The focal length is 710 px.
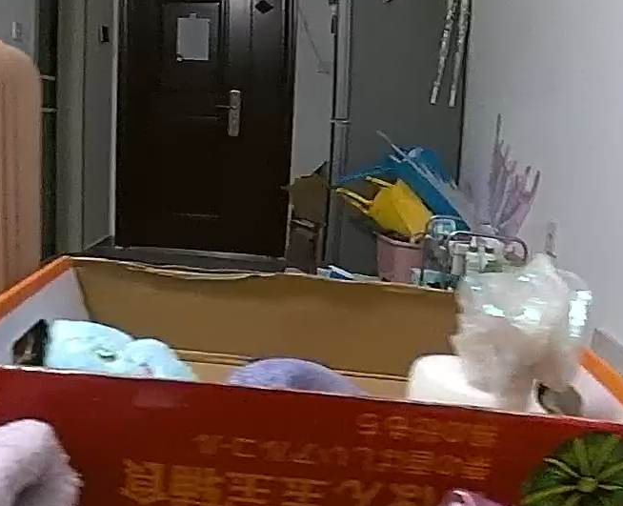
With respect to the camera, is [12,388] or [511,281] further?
[511,281]

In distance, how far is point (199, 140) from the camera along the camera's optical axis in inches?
188.53

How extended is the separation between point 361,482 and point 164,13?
4.786 metres

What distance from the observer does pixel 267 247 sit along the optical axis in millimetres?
4941

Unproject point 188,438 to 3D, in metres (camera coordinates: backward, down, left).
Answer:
(-0.269, 0.073, 0.048)

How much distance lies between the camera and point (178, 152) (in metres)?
4.794

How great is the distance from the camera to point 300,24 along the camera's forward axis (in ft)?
15.274

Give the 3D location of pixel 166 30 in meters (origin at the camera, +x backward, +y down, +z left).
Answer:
(-4.643, -1.543, 0.909)

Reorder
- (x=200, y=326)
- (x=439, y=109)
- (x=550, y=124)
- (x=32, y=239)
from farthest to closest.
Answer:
(x=439, y=109) → (x=550, y=124) → (x=32, y=239) → (x=200, y=326)

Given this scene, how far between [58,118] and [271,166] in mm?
1502

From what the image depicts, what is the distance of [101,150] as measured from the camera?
14.528ft

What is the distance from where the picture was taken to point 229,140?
4793mm

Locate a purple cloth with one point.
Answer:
(290,375)

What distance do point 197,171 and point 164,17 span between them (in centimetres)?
110.1

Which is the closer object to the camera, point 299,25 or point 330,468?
point 330,468

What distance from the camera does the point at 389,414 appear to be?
27.1cm

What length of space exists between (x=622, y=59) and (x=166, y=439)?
4.939 ft

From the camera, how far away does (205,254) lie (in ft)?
15.963

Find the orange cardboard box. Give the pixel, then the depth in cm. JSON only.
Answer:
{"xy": [285, 471], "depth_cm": 27.5}
